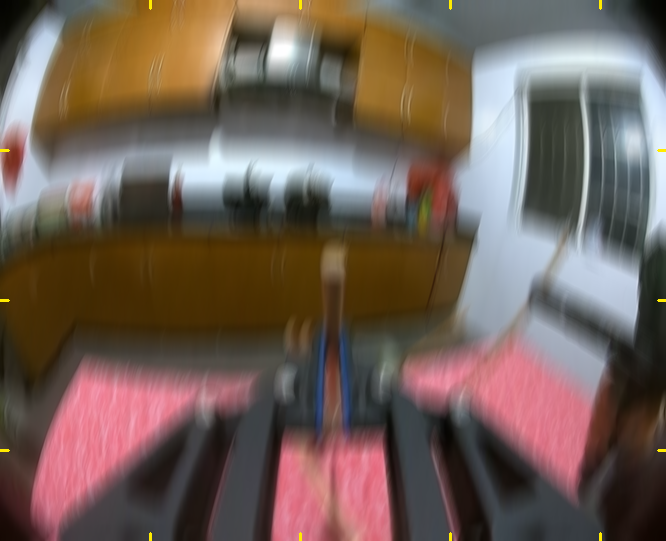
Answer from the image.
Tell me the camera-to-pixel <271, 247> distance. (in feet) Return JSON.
{"value_ft": 4.4}
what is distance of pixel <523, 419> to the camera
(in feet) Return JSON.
{"value_ft": 1.2}
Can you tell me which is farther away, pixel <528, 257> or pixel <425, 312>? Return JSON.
{"value": "pixel <425, 312>"}
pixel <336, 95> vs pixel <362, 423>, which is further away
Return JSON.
{"value": "pixel <336, 95>"}
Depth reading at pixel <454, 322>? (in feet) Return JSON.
{"value_ft": 6.8}
